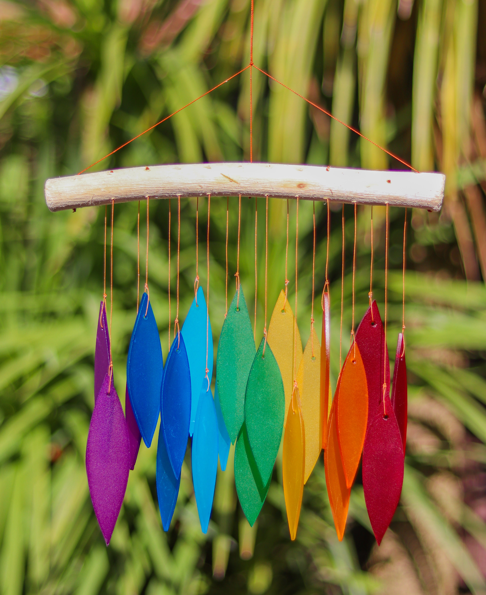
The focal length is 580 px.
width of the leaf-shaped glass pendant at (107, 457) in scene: 3.2cm
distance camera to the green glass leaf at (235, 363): 42.7cm
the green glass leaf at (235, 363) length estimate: 11.4cm
